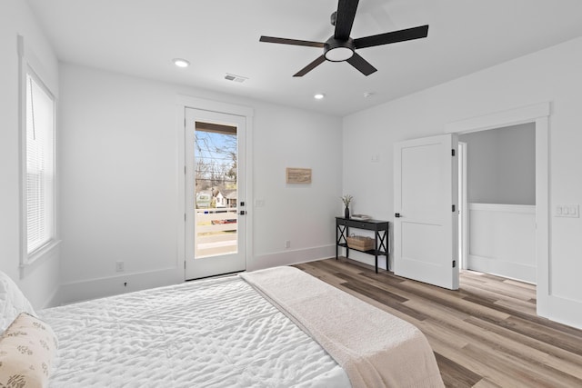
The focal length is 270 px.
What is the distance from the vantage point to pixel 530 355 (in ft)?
6.57

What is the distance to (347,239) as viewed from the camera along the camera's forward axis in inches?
176

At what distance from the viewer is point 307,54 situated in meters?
2.73

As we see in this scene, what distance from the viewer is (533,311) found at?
8.93 feet

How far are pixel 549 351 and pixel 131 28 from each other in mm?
4301

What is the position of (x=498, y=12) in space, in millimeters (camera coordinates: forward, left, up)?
(2074, -1618, 1416)

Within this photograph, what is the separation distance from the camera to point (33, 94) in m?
2.23

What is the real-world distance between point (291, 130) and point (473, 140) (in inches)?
119

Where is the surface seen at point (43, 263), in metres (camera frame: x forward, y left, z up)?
(2.37, 2.20, -0.61)

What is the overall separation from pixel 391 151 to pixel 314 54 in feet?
6.75

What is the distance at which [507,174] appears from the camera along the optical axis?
4691mm

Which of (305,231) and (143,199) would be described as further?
(305,231)

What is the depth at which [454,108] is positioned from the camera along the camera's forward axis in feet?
10.9

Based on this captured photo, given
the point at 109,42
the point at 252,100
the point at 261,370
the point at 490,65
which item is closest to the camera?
the point at 261,370

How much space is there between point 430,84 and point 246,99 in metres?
2.53

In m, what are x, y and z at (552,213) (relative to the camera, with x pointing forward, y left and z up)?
(2.60, -2.55, -0.19)

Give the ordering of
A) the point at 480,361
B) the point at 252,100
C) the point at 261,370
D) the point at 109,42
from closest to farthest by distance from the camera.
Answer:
the point at 261,370 < the point at 480,361 < the point at 109,42 < the point at 252,100

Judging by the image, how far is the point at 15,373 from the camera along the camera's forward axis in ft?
2.68

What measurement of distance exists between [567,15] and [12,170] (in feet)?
14.0

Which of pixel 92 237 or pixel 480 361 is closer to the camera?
pixel 480 361

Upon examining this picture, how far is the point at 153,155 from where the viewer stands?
3.33 m

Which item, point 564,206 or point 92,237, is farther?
point 92,237

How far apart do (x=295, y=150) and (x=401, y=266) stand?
2.44 metres
